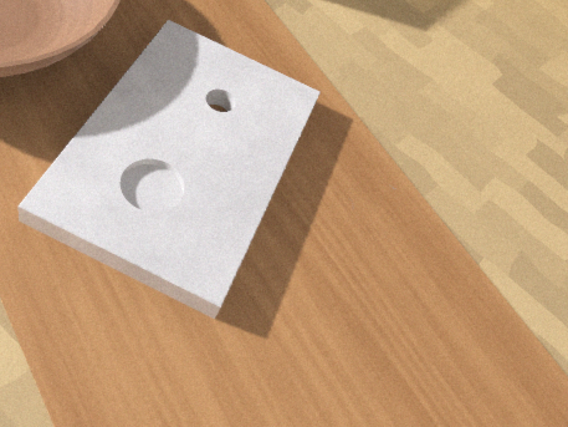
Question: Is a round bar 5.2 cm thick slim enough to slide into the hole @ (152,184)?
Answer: no

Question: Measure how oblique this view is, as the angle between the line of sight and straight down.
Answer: 37°

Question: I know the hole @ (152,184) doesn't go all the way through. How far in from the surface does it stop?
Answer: 0.5 cm

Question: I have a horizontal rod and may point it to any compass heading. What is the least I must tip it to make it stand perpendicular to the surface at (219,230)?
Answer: 90°

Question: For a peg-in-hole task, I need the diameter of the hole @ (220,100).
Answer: 1.8 cm

